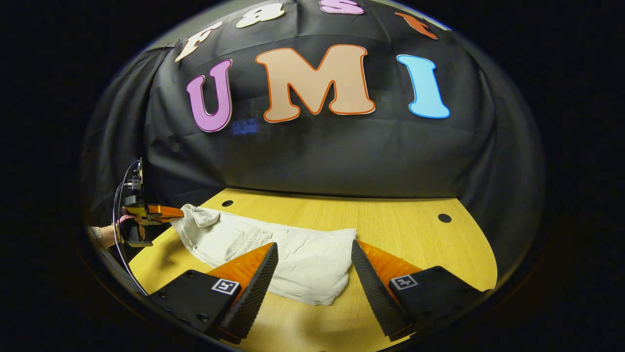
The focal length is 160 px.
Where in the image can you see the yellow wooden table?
(400,220)

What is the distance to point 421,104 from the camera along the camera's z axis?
379 millimetres

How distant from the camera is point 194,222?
40.3 cm

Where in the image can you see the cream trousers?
(298,256)

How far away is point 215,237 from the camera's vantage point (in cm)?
41.4

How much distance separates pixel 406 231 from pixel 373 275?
41.6 cm

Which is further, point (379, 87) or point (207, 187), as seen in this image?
point (207, 187)

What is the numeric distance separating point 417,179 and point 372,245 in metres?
0.322

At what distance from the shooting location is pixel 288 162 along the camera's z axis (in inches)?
22.56

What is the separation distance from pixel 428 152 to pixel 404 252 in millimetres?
381

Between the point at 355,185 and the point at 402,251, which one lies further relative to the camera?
the point at 355,185

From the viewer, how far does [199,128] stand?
53.6cm

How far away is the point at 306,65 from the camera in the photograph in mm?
379

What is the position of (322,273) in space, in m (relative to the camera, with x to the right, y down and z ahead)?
(0.022, 0.229, 0.290)

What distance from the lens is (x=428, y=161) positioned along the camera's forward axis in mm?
449

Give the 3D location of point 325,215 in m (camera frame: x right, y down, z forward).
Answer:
(0.046, 0.136, 0.537)

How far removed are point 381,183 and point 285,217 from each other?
0.368 m

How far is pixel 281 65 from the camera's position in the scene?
0.382m

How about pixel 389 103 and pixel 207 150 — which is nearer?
pixel 389 103
